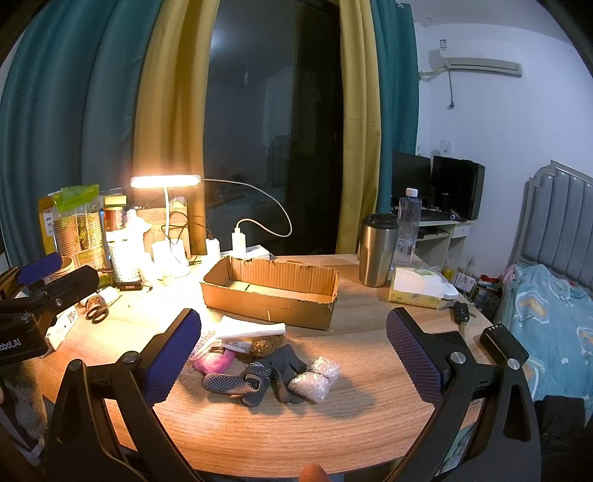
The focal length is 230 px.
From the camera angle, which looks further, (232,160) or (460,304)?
(232,160)

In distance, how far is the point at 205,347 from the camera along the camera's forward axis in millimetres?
296

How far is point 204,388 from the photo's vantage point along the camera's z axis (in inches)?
10.04

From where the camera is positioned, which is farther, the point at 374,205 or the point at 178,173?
the point at 374,205

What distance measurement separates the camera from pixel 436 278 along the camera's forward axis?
0.431 m

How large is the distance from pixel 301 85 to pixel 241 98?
1.203ft

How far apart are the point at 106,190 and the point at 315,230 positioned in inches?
40.28

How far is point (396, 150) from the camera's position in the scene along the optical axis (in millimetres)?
1385

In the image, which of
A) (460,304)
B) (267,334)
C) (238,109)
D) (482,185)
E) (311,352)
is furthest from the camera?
(482,185)

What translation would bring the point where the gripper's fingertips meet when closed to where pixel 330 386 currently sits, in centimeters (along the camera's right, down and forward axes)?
(4.8, 15.3, 12.7)

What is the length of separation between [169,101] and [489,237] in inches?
91.10

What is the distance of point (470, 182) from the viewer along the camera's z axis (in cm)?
128.5

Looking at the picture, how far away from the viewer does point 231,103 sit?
89.0cm

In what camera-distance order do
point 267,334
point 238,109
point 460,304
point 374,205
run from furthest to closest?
point 374,205
point 238,109
point 460,304
point 267,334

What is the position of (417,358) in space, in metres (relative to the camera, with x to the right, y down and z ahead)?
(0.048, 0.045, 0.071)

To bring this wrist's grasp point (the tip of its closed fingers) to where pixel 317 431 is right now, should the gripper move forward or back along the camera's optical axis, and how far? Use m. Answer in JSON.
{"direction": "forward", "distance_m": 0.078}

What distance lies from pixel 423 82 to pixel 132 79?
226.1 centimetres

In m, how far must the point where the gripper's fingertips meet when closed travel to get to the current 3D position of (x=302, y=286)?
0.377

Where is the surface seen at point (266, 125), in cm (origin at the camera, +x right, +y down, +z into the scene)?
(-13.1, -57.3, 101.4)

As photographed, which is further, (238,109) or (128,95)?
(238,109)

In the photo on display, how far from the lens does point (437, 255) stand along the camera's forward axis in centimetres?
143.0

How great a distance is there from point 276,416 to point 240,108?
111.5 cm

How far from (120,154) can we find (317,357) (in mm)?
847

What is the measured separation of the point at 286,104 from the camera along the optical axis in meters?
1.043

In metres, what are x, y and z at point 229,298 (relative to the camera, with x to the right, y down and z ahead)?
(-0.121, 0.105, 0.410)

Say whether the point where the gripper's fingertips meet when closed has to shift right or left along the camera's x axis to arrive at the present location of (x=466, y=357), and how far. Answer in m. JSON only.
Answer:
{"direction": "right", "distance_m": 0.062}

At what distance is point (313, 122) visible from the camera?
113.0 cm
